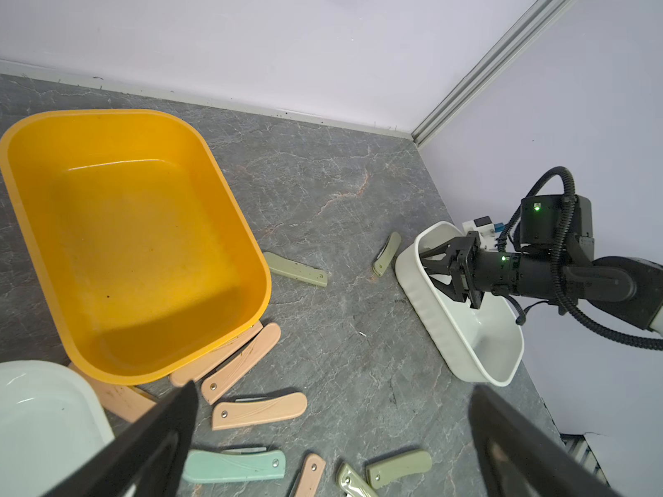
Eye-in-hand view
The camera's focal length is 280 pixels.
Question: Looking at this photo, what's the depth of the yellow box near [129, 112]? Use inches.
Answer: Approx. 11.1 in

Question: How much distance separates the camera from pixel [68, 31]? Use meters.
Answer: Approx. 0.313 m

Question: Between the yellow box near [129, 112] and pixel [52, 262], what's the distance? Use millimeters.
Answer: Approx. 155 mm

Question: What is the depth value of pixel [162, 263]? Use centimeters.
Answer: Approx. 30.0 cm

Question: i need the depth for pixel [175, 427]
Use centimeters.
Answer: Approx. 8.3 cm

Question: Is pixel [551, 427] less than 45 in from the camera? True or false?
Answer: True

